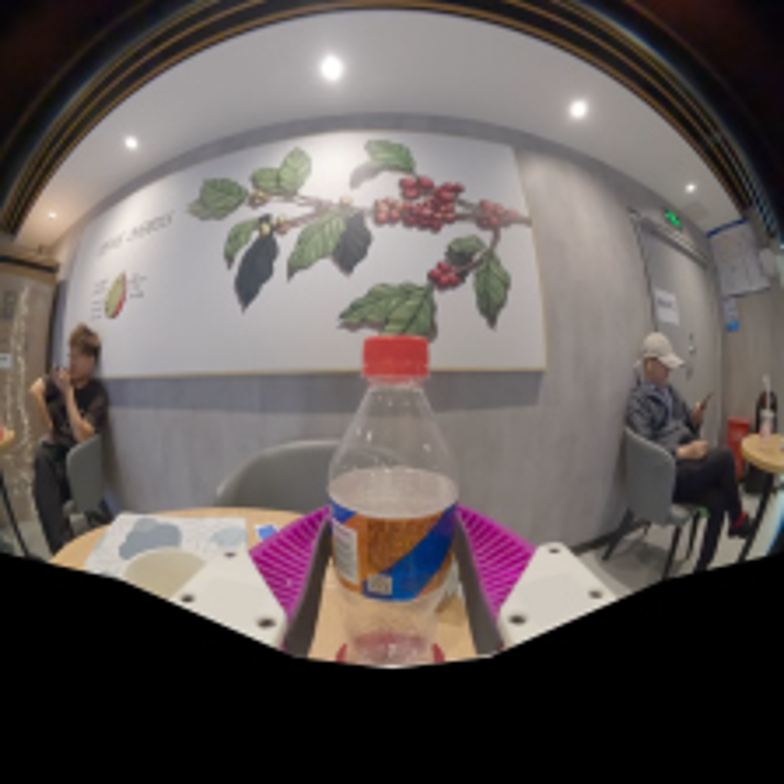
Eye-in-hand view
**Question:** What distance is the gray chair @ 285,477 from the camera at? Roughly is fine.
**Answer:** About 1051 millimeters

